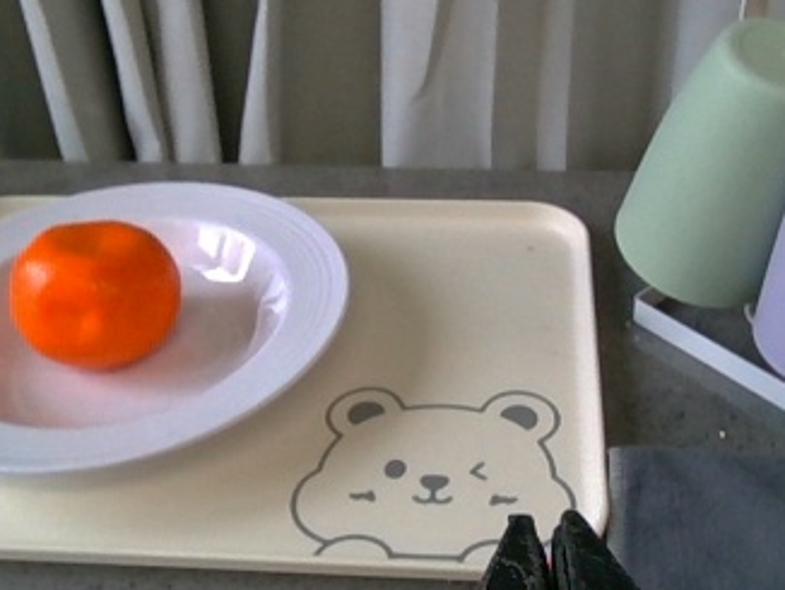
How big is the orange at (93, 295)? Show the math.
Physical size: about 7.3 cm
Edge pixels: (10, 295), (179, 295)
Apparent size = 179 - 10 = 169 px
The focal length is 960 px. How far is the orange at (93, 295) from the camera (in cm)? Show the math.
Depth = focal length * physical size / apparent size = 960 * 7.3 / 169 = 41.5 cm
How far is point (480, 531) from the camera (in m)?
0.378
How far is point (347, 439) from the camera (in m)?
0.423
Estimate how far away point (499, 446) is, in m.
0.417
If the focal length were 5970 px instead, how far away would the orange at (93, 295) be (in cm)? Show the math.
Depth = focal length * physical size / apparent size = 5970 * 7.3 / 169 = 257.9 cm
